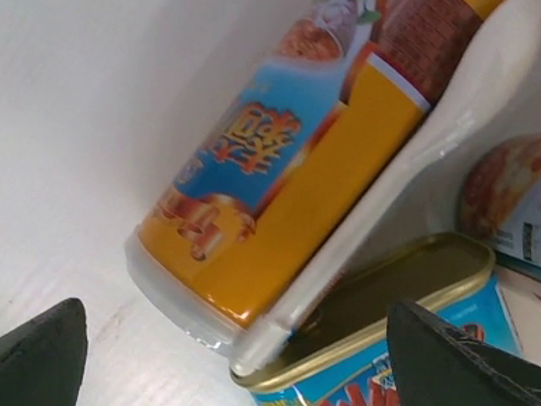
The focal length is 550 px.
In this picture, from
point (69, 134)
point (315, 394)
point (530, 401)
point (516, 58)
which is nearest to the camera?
point (530, 401)

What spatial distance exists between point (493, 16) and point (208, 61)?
0.10m

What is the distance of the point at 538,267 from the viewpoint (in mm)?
171

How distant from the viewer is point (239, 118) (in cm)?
17.0

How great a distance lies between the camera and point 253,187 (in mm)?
160

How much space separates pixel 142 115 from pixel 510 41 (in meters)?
0.13

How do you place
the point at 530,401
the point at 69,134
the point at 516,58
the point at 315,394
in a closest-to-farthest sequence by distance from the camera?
the point at 530,401 < the point at 516,58 < the point at 315,394 < the point at 69,134

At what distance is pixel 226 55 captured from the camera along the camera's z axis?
0.22m

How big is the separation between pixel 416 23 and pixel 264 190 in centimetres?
6.3

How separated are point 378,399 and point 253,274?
6.5cm

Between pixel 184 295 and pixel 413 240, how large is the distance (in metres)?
0.11

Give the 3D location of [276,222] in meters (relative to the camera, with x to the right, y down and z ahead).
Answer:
(0.001, 0.006, 0.158)

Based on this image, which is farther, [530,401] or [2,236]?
[2,236]

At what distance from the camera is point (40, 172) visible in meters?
0.21

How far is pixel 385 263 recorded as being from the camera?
0.719 ft

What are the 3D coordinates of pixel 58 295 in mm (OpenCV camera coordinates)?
(-88, 38, 219)

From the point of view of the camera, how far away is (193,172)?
17.2cm

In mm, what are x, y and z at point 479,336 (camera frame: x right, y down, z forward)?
(70, 45, 183)

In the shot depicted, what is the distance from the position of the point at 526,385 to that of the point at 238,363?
0.09 meters

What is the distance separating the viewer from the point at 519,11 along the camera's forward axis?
0.15 meters

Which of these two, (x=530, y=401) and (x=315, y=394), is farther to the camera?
(x=315, y=394)

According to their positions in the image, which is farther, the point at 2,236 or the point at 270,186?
the point at 2,236

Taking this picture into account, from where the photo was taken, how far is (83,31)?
8.31 inches
